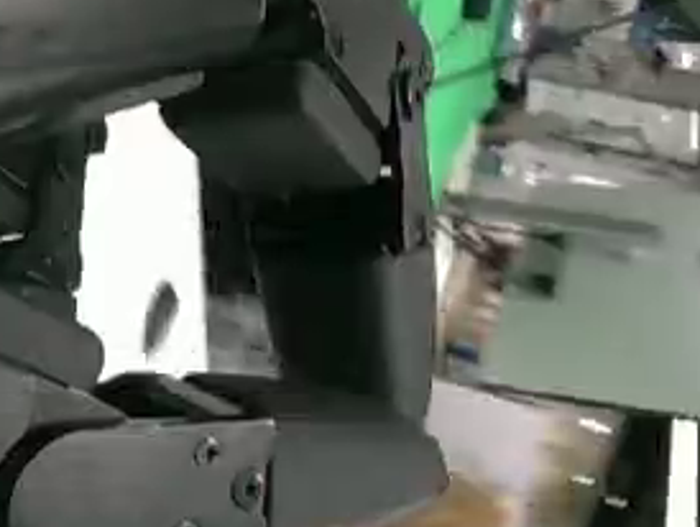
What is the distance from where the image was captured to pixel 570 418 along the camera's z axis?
5384mm

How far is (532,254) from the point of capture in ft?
4.956

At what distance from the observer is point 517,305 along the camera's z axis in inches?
56.37

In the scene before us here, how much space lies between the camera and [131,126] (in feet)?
1.897

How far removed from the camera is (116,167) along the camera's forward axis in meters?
0.565

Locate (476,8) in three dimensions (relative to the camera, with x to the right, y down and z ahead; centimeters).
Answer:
(13.8, -28.1, 114.1)

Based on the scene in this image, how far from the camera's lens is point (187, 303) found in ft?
2.469

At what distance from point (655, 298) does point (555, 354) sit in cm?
17.0

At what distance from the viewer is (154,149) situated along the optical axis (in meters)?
0.619

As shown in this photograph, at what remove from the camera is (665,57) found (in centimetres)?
537.5

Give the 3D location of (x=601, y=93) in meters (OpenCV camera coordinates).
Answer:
(1.236, -0.839, 5.122)

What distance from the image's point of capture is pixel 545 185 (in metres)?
1.611

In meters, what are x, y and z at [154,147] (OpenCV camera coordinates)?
(-0.120, -0.071, 0.618)
